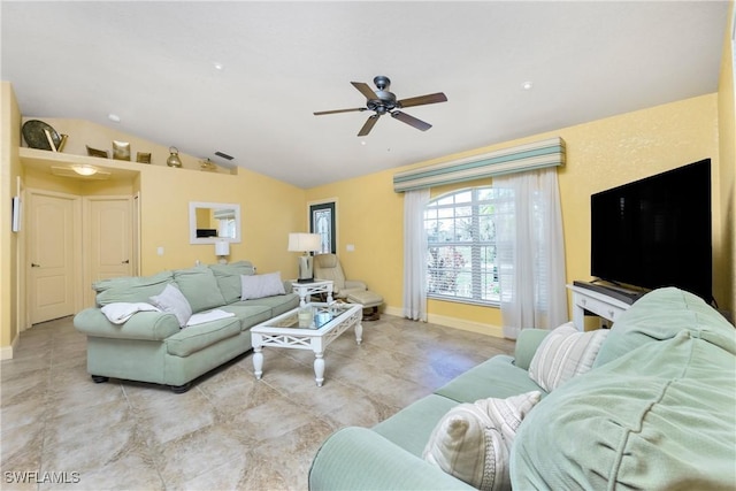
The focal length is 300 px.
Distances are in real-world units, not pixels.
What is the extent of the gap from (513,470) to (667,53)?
2.89 metres

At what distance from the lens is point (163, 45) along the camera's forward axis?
2553 mm

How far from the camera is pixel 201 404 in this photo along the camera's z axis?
2160mm

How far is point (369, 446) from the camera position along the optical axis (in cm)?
80

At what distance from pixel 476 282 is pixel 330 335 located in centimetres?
218

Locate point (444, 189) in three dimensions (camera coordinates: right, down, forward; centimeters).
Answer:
(106, -78, 413)

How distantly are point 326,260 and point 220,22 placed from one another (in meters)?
3.70

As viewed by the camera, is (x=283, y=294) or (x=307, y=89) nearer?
(x=307, y=89)

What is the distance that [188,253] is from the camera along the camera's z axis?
15.8 feet

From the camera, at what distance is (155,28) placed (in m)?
2.37

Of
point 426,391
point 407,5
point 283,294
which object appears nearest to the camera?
point 407,5

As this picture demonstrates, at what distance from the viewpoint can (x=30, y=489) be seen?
4.71 feet

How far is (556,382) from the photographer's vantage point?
4.22 ft

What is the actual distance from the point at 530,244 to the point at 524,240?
70 millimetres

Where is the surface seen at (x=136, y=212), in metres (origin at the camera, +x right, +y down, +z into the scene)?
(-3.75, -0.54, 4.80)

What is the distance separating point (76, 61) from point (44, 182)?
263 centimetres

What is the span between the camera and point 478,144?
3629mm

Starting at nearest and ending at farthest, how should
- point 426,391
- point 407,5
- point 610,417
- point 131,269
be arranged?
point 610,417 < point 407,5 < point 426,391 < point 131,269

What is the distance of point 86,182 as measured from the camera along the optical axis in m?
4.99

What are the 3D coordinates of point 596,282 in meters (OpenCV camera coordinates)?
(2.17, 0.35, 2.82)

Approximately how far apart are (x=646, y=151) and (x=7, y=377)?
596 centimetres

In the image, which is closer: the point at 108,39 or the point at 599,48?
the point at 599,48

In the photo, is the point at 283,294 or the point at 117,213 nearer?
the point at 283,294
